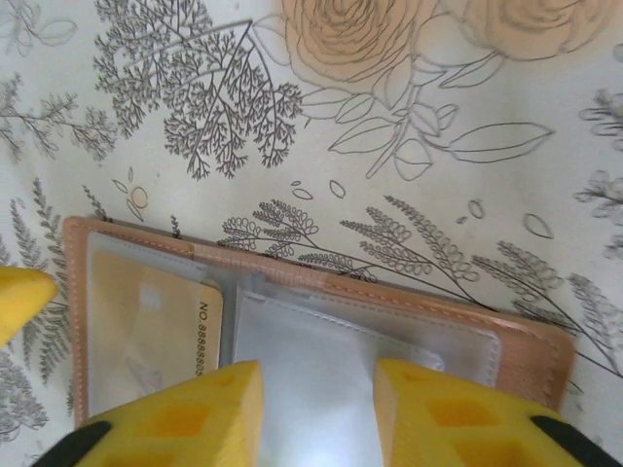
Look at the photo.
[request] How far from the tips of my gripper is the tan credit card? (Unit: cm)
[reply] ~6.8 cm
